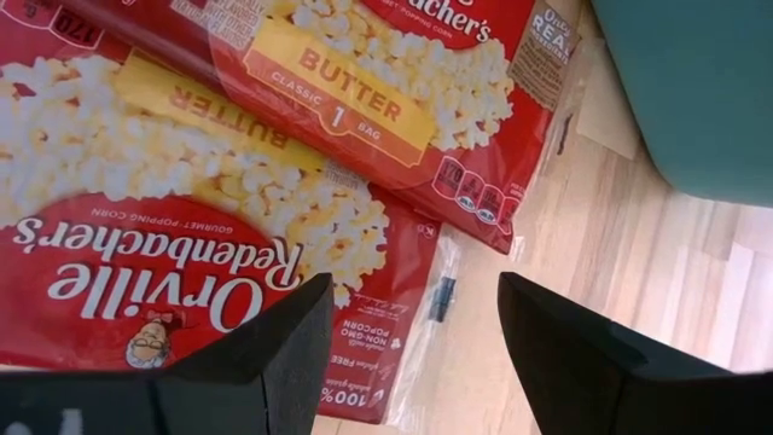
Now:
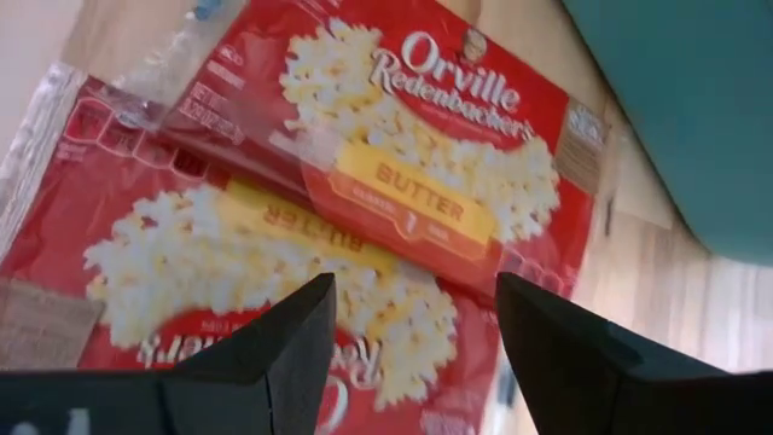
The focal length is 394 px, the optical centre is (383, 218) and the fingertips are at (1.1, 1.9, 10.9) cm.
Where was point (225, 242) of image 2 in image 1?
[121, 123]
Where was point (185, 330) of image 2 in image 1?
[73, 216]
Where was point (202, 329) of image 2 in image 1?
[93, 217]
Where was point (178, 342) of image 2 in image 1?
[64, 228]
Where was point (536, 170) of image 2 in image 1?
[489, 76]
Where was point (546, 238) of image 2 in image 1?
[492, 151]
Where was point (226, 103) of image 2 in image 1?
out of view
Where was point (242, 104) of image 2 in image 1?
out of view
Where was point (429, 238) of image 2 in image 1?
[359, 137]
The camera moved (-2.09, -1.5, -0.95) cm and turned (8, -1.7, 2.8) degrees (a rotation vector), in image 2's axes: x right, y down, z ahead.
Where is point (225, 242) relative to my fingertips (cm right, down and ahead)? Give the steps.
Match in image 1: (121, 123)
Lens distortion: small
Without the rotation = (121, 123) rotated by (-8, 1.7, -2.8) degrees = (140, 193)
Shift in x = 140 - 225 = -85 px
Pixels from centre = 140 - 383 = -243 px
Depth = (focal length * move right - pixels from centre * move ahead) / shift = (394 * (-2.09) - (-243) * (-0.95)) / (-85) = (-823.46 - 230.85) / (-85) = -1054.31 / (-85) = 12.4 cm
Right of the camera = (x - centre x) * depth / focal length = (225 - 383) * 12.4 / 394 = -5.0 cm
Down from the camera = (y - centre y) * depth / focal length = (242 - 218) * 12.4 / 394 = 0.8 cm
Offset = (right, down, depth) - fingertips = (-5.0, 0.8, 12.4) - (1.1, 1.9, 10.9) = (-6.1, -1.1, 1.5) cm
Between the fingers? no
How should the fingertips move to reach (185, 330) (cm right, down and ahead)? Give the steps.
Match in image 1: (73, 216)
Lens distortion: small
Without the rotation = (73, 216) rotated by (-8, 1.7, -2.8) degrees = (90, 286)
Shift in x = 90 - 185 = -95 px
Pixels from centre = 90 - 383 = -293 px
Depth = (focal length * move right - pixels from centre * move ahead) / shift = (394 * (-2.09) - (-293) * (-0.95)) / (-95) = (-823.46 - 278.35) / (-95) = -1101.81 / (-95) = 11.6 cm
Right of the camera = (x - centre x) * depth / focal length = (185 - 383) * 11.6 / 394 = -5.8 cm
Down from the camera = (y - centre y) * depth / focal length = (330 - 218) * 11.6 / 394 = 3.3 cm
Offset = (right, down, depth) - fingertips = (-5.8, 3.3, 11.6) - (1.1, 1.9, 10.9) = (-6.9, 1.4, 0.7) cm
Between the fingers? no
